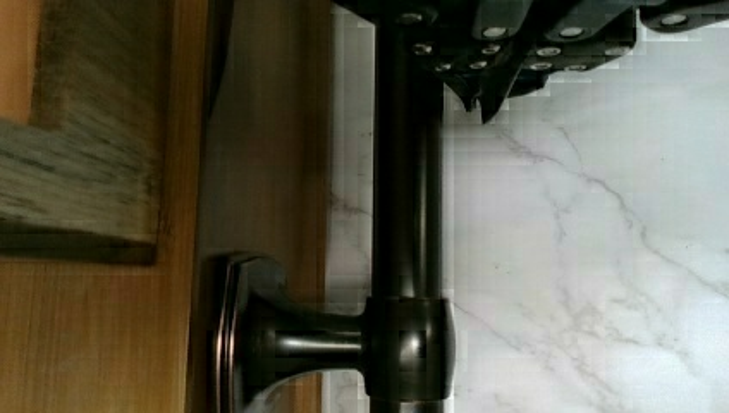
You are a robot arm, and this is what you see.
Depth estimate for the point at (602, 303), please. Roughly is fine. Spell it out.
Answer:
two hundred eleven millimetres
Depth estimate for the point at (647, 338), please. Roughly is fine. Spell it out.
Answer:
two hundred seven millimetres
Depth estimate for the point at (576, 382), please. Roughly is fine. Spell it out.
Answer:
two hundred seven millimetres
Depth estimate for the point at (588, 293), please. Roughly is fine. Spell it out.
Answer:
two hundred twelve millimetres
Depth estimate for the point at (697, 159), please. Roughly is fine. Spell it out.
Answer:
two hundred fourteen millimetres
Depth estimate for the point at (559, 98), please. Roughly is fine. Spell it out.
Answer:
two hundred twenty-five millimetres
